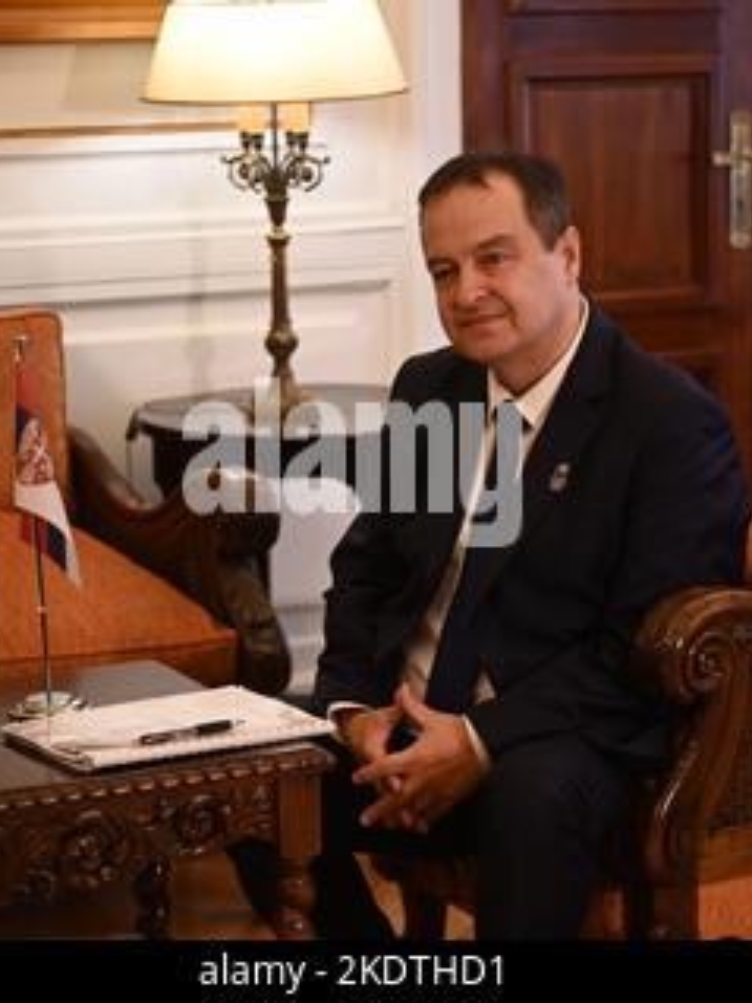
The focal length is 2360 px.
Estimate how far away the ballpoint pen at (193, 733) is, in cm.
287.2
